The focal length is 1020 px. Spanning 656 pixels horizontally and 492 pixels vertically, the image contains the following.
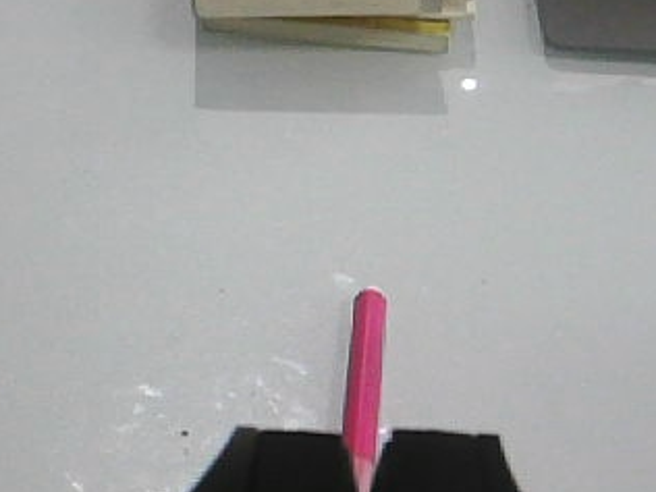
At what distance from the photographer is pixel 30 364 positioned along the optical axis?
46.5cm

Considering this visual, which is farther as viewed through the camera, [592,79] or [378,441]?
[592,79]

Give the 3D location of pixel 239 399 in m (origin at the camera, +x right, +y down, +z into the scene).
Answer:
(-0.039, 0.069, 0.454)

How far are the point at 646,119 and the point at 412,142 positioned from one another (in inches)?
5.68

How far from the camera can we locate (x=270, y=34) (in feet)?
2.104

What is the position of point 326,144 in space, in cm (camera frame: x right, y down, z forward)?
(0.0, -5.8, 57.9)

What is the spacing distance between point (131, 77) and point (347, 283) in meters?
0.205

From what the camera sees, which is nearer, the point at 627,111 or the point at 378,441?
the point at 378,441

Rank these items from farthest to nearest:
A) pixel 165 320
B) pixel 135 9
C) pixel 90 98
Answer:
1. pixel 135 9
2. pixel 90 98
3. pixel 165 320

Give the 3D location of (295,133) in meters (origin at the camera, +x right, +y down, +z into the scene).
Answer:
(-0.018, -0.064, 0.584)

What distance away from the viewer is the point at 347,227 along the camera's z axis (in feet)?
1.745

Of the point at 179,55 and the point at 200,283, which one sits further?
the point at 179,55

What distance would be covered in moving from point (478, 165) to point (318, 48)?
0.455 feet

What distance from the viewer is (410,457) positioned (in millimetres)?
111

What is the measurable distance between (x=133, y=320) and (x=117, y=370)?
0.030 meters

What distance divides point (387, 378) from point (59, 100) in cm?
26.8

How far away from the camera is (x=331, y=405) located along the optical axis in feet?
1.485

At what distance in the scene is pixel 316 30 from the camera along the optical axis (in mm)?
634

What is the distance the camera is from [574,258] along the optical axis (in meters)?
0.521

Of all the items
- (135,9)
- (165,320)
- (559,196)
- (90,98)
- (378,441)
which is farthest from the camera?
(135,9)

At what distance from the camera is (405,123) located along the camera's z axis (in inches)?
23.34

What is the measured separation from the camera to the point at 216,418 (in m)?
0.447

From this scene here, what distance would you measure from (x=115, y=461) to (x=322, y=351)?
4.16 inches
